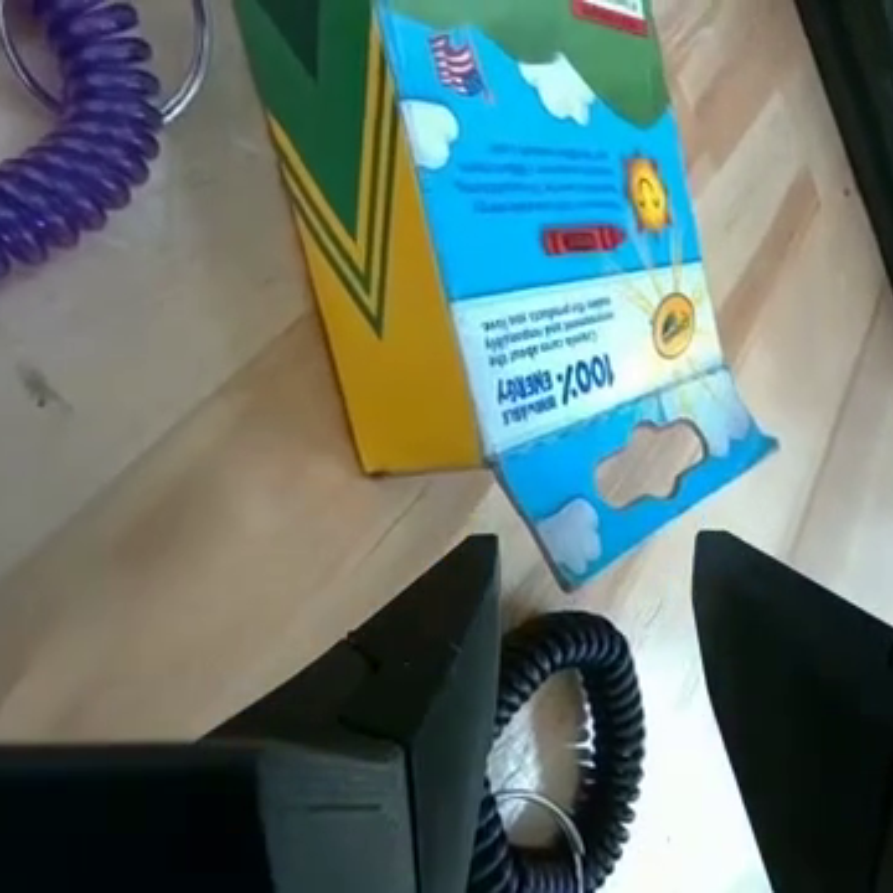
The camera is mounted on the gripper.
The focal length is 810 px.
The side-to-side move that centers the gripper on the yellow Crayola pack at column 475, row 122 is 1.8 cm left.
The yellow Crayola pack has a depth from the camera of 9.2 cm.
